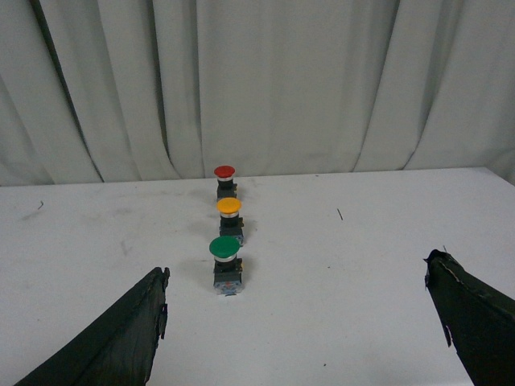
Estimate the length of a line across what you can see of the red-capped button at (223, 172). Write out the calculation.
Actual size ≈ 3.6 cm
Edges: (214, 172), (234, 172)
Size in the image = 234 − 214 = 20 px
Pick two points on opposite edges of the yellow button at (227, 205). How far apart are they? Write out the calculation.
Actual size ≈ 3.6 cm
Edges: (216, 205), (241, 205)
Size in the image = 241 − 216 = 25 px
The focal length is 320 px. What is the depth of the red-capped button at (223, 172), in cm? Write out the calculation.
Distance = focal length × actual size / size in the image = 320 × 3.6 / 20 = 57.6 cm
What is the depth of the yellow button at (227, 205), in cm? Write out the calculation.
Distance = focal length × actual size / size in the image = 320 × 3.6 / 25 = 46.1 cm
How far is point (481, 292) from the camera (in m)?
0.078
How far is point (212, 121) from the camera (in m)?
0.620
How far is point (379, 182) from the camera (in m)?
0.684
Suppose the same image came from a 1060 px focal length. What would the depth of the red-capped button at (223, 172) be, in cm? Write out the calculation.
Distance = focal length × actual size / size in the image = 1060 × 3.6 / 20 = 190.8 cm
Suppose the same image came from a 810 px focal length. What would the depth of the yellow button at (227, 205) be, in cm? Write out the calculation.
Distance = focal length × actual size / size in the image = 810 × 3.6 / 25 = 116.6 cm
